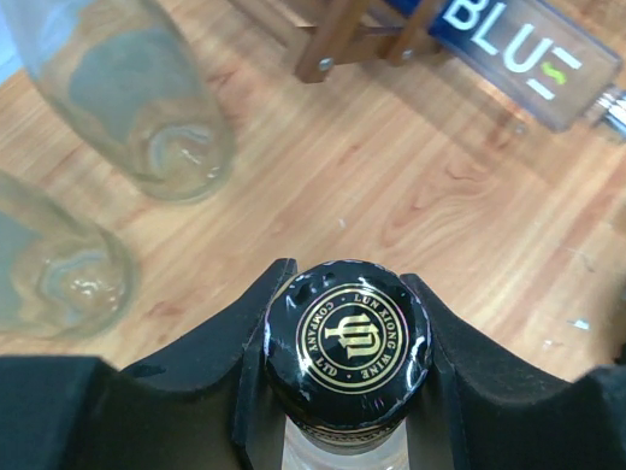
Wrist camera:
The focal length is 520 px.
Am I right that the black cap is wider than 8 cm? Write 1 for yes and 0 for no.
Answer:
0
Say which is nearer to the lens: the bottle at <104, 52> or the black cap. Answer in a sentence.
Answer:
The black cap sits closer.
